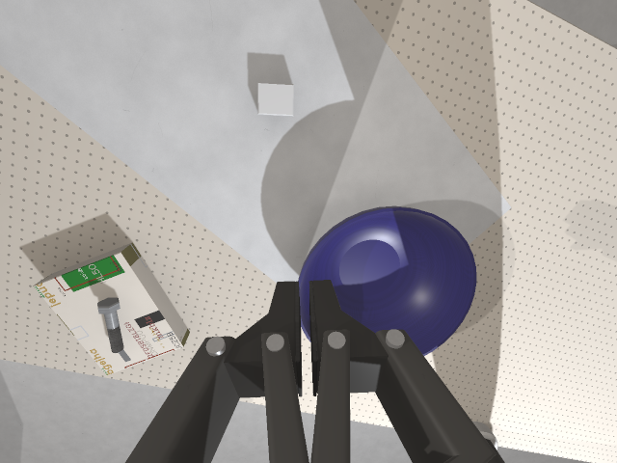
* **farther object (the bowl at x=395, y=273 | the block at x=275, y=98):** the bowl
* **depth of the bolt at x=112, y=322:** 0.312 metres
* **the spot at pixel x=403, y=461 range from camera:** 1.896 metres
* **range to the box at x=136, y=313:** 0.327 metres
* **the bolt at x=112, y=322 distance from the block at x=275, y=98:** 0.285 metres
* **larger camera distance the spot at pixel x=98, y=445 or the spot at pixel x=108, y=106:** the spot at pixel x=98, y=445
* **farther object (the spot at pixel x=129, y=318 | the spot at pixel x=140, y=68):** the spot at pixel x=129, y=318
